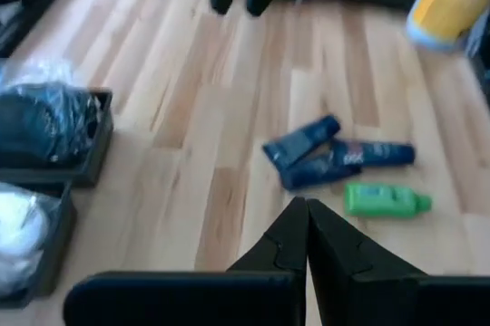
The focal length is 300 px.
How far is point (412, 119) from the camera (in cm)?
44.5
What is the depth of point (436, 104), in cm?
46.8
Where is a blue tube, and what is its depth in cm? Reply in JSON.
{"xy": [287, 149], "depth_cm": 37.6}
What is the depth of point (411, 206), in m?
0.340
